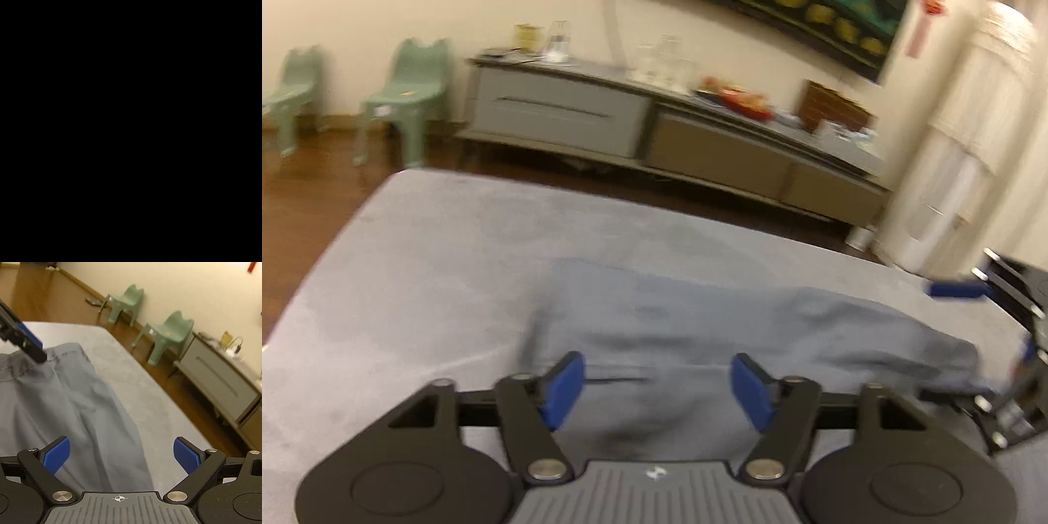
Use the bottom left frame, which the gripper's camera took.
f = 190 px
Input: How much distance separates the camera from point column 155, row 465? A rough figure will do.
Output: Approximately 29 cm.
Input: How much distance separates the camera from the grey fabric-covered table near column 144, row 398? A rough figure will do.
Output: Approximately 42 cm.
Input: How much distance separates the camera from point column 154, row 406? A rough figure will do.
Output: Approximately 41 cm.
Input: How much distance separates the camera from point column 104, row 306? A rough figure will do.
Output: Approximately 232 cm.
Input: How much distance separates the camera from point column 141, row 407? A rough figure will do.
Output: Approximately 39 cm.
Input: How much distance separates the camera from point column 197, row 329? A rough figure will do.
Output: Approximately 158 cm.
